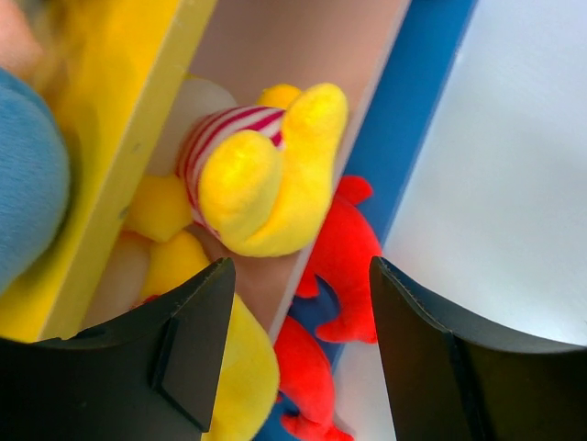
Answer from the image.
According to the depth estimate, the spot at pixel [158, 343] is 0.074 metres from the camera.
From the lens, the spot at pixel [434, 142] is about 0.346 metres away.
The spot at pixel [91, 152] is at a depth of 0.122 metres.
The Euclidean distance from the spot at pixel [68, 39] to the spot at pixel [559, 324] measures 0.353 metres.
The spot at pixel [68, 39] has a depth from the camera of 0.155 metres.
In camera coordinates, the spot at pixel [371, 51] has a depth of 0.235 metres.
